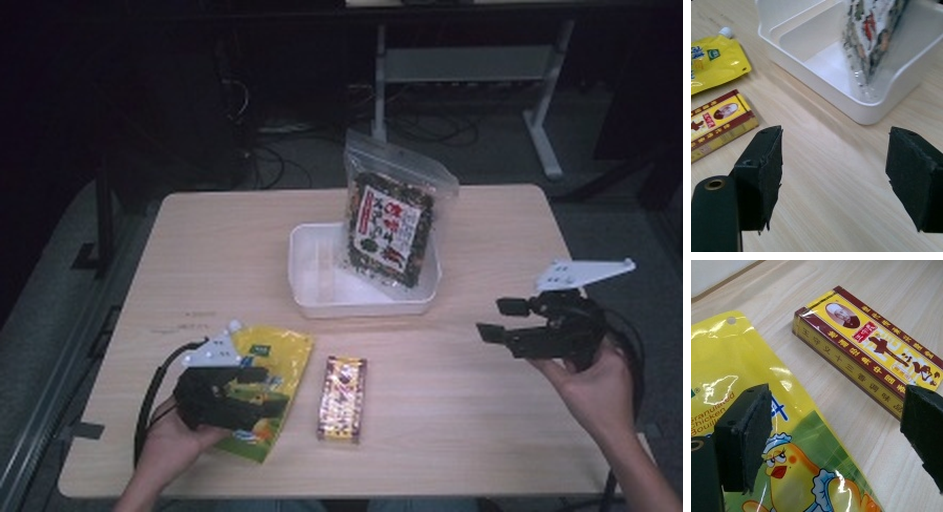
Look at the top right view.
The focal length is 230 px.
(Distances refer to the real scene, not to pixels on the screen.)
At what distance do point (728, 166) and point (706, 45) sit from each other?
0.799ft

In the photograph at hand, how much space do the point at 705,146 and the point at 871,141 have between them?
197 millimetres

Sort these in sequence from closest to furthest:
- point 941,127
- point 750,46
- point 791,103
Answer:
point 941,127, point 791,103, point 750,46

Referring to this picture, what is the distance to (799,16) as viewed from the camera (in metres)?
0.333

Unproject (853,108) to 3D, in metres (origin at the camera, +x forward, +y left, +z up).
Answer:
(0.264, -0.042, 0.020)

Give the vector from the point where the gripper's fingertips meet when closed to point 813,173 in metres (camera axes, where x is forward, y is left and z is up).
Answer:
(0.143, 0.011, -0.047)

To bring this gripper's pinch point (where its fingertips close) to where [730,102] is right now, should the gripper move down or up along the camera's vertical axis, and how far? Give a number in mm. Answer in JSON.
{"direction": "up", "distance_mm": 37}

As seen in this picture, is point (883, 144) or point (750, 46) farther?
point (750, 46)

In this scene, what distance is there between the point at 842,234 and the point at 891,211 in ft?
0.173

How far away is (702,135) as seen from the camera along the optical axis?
0.268 meters

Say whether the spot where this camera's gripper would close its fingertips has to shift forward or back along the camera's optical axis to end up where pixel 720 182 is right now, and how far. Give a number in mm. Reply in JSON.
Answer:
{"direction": "back", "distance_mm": 46}

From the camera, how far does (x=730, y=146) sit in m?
0.285

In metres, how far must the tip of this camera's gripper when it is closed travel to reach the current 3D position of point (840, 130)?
0.174

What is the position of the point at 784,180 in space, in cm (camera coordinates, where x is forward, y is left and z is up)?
(25.4, 3.6, -6.0)

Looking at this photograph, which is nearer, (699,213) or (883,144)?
(699,213)

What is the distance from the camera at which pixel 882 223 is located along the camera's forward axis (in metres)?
0.220

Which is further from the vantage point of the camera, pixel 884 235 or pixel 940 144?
pixel 940 144

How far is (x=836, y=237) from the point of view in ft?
0.708

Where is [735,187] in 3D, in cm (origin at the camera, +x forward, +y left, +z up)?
(6.7, 2.4, -1.8)

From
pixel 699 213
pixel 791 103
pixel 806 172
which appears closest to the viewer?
pixel 699 213

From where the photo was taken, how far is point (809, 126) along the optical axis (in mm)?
293

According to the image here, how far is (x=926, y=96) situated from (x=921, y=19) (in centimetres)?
9.8

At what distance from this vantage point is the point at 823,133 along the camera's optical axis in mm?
285

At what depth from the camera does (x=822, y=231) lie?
22.0cm

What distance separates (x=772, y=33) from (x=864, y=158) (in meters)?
0.211

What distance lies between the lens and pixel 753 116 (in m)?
0.283

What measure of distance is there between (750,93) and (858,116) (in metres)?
0.167
